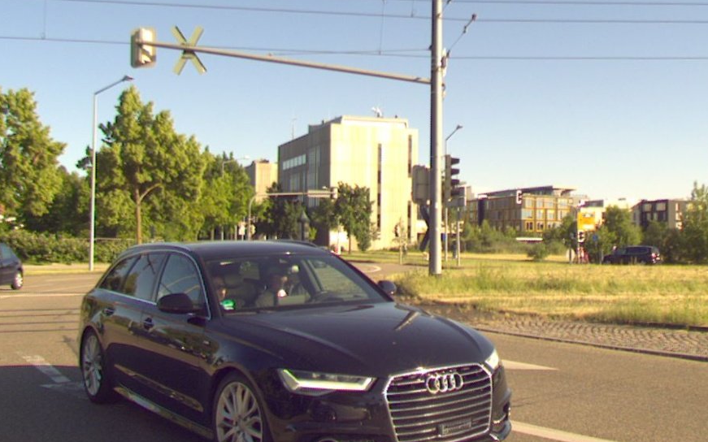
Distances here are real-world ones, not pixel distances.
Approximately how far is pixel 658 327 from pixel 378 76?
10.8 meters

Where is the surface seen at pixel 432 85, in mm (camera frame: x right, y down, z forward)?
(2029, -3389, 20742)

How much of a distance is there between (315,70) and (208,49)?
268 cm

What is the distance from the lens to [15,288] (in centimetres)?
2641

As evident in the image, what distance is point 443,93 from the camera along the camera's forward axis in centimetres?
2075

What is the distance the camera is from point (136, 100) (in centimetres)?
4909

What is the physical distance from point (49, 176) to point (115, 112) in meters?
7.11

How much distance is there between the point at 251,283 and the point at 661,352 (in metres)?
5.53

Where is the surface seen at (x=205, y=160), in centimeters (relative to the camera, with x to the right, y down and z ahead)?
(-913, -367, 5029)

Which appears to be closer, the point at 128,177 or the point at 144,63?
the point at 144,63

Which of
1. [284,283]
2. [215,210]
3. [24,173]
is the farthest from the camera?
[215,210]

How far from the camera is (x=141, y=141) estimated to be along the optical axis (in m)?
47.4

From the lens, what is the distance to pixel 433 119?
20.7 meters

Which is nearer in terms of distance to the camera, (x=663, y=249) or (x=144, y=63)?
(x=144, y=63)

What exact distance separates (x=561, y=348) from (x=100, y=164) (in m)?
41.7

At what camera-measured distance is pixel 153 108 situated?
1916 inches

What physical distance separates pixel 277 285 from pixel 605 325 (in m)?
6.69

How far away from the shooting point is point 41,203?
1599 inches

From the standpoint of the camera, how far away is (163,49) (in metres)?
19.8

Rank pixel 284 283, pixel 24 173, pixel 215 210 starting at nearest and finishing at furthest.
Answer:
pixel 284 283 < pixel 24 173 < pixel 215 210

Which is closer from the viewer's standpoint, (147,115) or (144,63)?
(144,63)

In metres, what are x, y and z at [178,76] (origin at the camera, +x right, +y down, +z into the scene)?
(-4.25, -3.43, 19.82)

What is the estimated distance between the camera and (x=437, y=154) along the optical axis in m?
20.8
